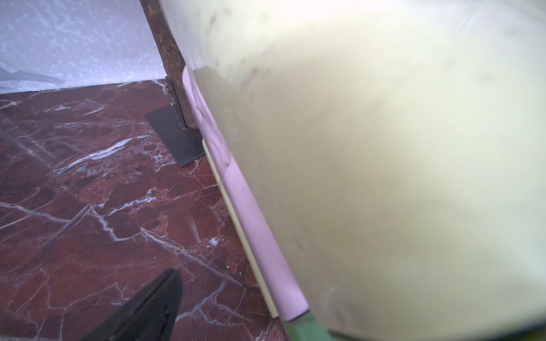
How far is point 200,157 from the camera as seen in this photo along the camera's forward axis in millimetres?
298

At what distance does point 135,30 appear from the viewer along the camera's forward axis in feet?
1.233

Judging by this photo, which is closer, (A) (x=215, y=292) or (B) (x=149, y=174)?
(A) (x=215, y=292)

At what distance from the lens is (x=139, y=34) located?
38.2 cm

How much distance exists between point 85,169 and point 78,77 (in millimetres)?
263

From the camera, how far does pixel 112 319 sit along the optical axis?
0.063m

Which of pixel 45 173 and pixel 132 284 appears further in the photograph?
pixel 45 173

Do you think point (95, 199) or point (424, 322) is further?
point (95, 199)

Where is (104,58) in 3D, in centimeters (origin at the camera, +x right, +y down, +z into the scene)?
(-34.5, -21.4, 39.4)

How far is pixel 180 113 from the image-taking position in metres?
0.306

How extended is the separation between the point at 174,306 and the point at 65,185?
0.292 meters

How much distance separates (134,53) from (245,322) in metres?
0.502

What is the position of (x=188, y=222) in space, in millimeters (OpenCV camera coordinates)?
(-105, 62, 240)

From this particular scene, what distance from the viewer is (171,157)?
0.972 ft

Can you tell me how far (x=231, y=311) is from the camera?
0.191 metres

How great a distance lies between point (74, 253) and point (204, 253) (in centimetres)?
14.3

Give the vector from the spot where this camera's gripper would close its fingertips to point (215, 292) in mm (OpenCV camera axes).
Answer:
(-59, 69, 104)

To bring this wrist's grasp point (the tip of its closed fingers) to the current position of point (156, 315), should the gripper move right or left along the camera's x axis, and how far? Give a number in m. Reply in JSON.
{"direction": "left", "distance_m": 0.047}

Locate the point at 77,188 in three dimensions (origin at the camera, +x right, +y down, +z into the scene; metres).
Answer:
(-0.263, 0.024, 0.258)

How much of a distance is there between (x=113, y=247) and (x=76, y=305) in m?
0.052

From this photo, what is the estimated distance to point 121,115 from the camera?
1.127ft

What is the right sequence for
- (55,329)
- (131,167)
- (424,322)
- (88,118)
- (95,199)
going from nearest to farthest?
(424,322), (55,329), (95,199), (131,167), (88,118)

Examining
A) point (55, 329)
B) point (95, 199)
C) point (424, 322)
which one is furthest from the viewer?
point (95, 199)

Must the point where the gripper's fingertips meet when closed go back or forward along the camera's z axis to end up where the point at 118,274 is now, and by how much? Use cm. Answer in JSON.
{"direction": "forward", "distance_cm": 10.8}

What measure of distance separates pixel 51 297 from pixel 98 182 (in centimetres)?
13.0

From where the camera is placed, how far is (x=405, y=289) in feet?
0.203

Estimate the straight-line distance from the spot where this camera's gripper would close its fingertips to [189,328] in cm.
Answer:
14.8
